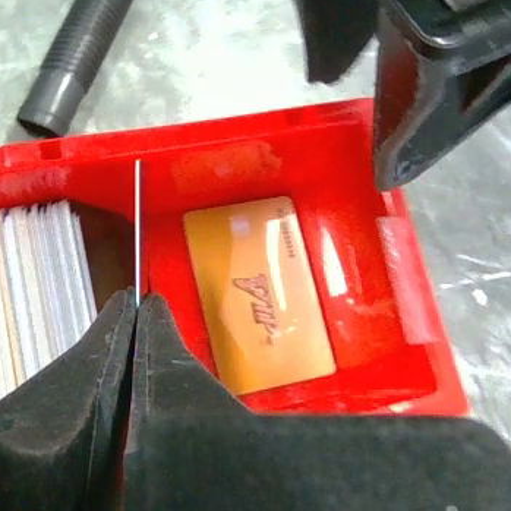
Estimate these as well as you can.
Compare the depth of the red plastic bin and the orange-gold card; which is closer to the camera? red plastic bin
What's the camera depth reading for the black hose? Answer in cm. 29.0
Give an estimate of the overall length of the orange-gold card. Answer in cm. 8.5
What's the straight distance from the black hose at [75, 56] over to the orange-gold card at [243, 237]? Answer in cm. 11.4
